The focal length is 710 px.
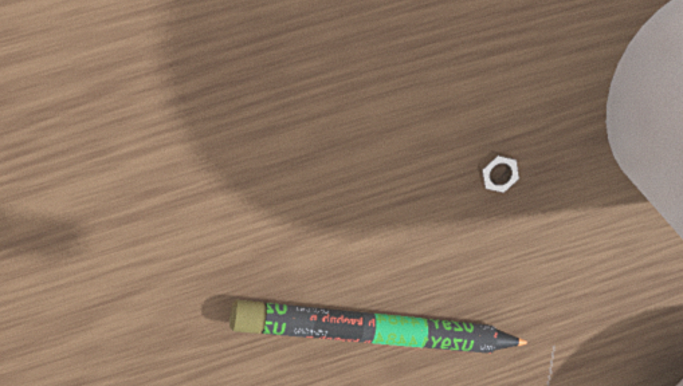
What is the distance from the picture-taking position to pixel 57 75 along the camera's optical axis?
17.2 centimetres

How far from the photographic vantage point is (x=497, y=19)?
0.18 meters

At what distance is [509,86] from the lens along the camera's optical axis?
189 millimetres

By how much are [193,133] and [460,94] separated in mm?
70

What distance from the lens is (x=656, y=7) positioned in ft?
0.61

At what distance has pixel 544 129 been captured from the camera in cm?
19.6

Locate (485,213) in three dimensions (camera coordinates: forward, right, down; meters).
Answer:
(0.203, 0.042, 0.006)

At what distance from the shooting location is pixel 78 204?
0.606ft

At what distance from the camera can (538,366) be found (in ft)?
0.75

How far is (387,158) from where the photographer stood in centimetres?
19.2

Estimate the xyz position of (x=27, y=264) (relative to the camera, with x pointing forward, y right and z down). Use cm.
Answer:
(18.9, -8.0, 1.9)
